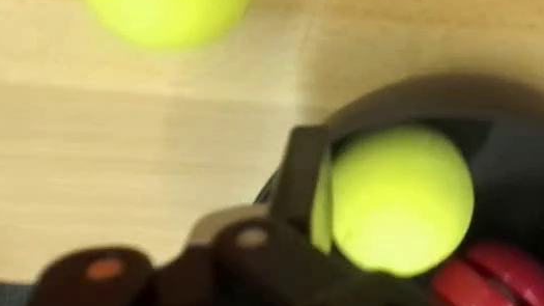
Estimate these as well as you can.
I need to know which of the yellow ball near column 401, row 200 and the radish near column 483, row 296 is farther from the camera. In this photo, of the yellow ball near column 401, row 200 and the radish near column 483, row 296, the more distant one is the radish.
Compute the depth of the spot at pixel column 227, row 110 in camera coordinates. The distance between the lens and the spot at pixel column 227, row 110 is 34.2 cm.
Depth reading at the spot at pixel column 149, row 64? The spot at pixel column 149, row 64 has a depth from the camera of 33.8 cm.
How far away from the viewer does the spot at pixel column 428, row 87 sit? The camera depth at the spot at pixel column 428, row 87 is 25.5 cm.
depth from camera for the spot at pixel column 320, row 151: The spot at pixel column 320, row 151 appears at a camera distance of 14.3 cm.
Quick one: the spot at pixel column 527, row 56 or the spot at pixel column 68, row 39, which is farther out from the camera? From the camera's viewpoint, the farther of the spot at pixel column 68, row 39 and the spot at pixel column 527, row 56 is the spot at pixel column 68, row 39.
